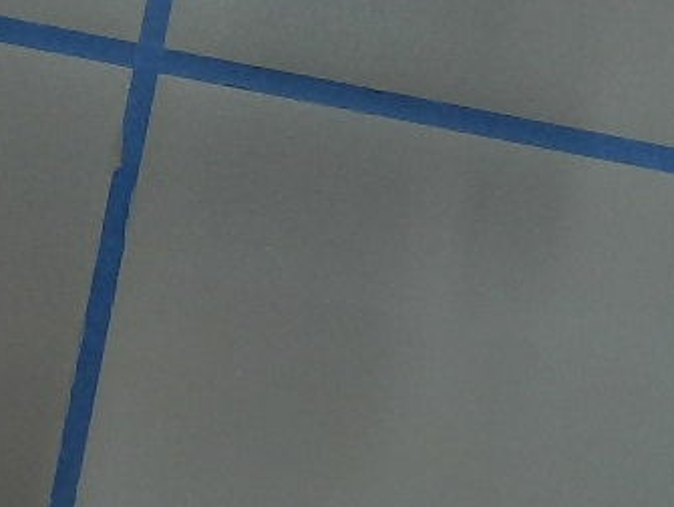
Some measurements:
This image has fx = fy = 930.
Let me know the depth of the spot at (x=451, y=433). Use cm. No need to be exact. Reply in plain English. The range from the camera to the spot at (x=451, y=433) is 37 cm.
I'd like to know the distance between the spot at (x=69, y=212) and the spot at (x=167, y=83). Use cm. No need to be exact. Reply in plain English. The distance of the spot at (x=69, y=212) from the spot at (x=167, y=83) is about 6 cm.
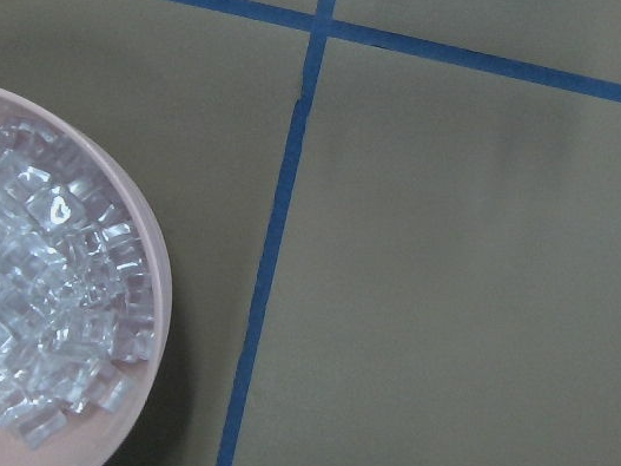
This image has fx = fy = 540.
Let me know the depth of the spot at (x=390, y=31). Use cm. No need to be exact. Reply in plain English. The range from the camera to the spot at (x=390, y=31) is 31 cm.
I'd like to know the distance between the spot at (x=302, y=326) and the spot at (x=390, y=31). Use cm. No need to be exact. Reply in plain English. The distance of the spot at (x=302, y=326) from the spot at (x=390, y=31) is about 18 cm.
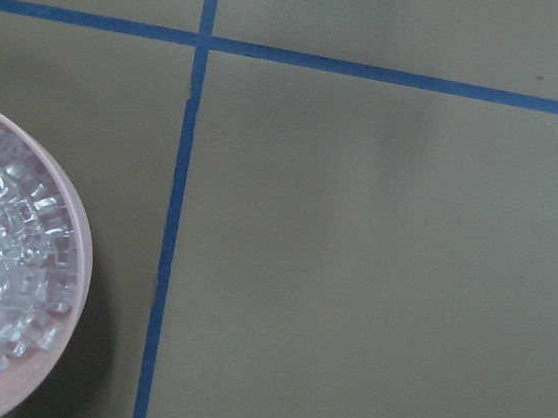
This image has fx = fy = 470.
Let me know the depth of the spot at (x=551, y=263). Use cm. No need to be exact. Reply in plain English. The range from the camera to the spot at (x=551, y=263) is 37 cm.
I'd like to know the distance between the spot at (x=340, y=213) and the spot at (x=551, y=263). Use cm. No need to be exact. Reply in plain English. The distance of the spot at (x=340, y=213) from the spot at (x=551, y=263) is about 17 cm.
